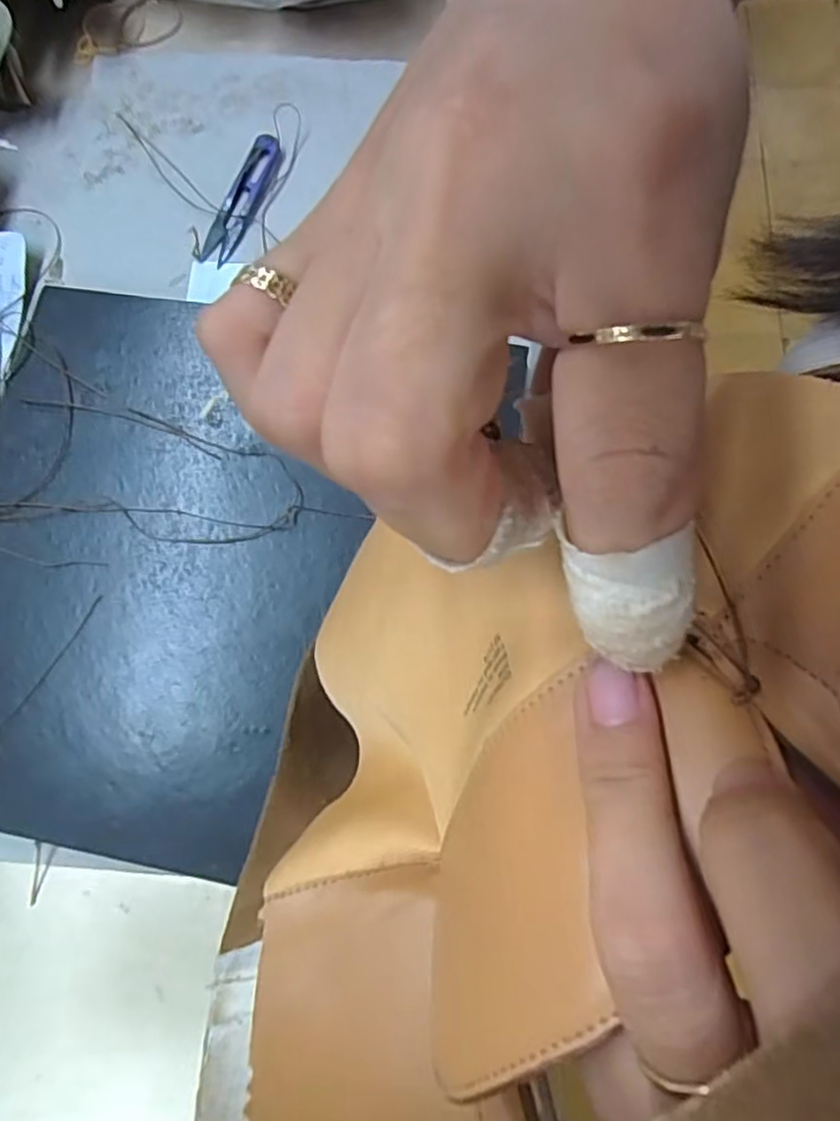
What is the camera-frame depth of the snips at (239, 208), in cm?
45.0
